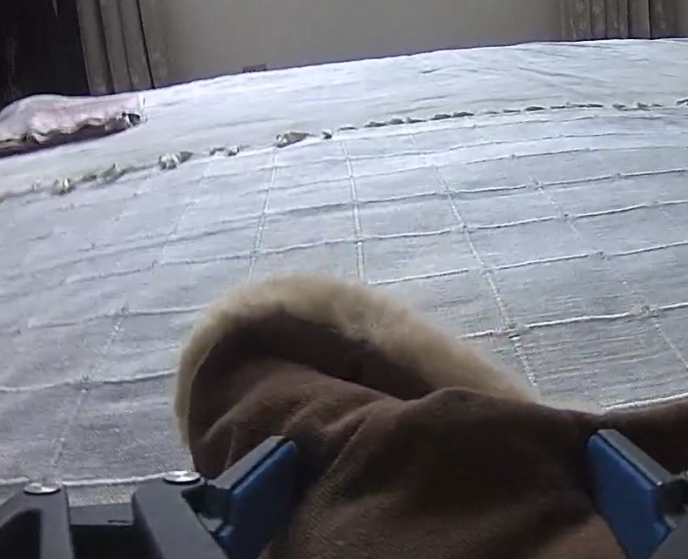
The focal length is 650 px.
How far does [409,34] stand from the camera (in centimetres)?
220.4

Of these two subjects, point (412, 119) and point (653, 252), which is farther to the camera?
point (412, 119)

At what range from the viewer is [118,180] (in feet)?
2.20

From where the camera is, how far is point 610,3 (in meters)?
2.03

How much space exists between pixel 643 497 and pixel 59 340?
0.33 meters

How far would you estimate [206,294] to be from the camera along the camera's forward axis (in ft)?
1.25

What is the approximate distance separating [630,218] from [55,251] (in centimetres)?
44.2

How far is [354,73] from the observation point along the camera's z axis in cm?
111.9

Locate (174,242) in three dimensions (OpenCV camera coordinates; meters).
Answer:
(-0.126, -0.027, 0.468)

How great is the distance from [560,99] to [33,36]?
1.78 meters

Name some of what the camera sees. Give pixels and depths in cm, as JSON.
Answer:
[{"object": "grey checked bedspread", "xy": [540, 231], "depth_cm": 40.2}, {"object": "folded pinkish cloth", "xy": [52, 122], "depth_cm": 97.8}]

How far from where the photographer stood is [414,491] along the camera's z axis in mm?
133

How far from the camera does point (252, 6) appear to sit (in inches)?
83.81

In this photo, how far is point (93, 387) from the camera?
30.3cm

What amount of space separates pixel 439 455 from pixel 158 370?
20.8 cm

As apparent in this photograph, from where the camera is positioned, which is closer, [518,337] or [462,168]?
[518,337]

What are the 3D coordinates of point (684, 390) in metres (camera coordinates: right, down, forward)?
(0.142, 0.047, 0.241)
